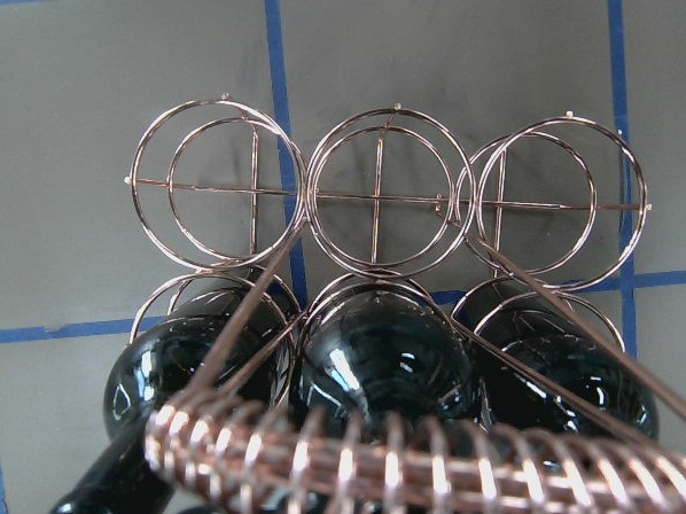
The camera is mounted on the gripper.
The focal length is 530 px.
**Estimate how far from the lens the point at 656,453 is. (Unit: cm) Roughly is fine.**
The depth is 7 cm.

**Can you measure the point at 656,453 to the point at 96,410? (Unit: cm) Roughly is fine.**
I get 41 cm.

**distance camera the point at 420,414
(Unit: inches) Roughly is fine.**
It's 6 in away.

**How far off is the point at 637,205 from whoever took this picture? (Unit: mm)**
Roughly 367 mm from the viewpoint.

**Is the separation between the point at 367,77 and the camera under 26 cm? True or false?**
false

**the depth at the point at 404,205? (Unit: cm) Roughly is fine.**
38 cm from the camera.

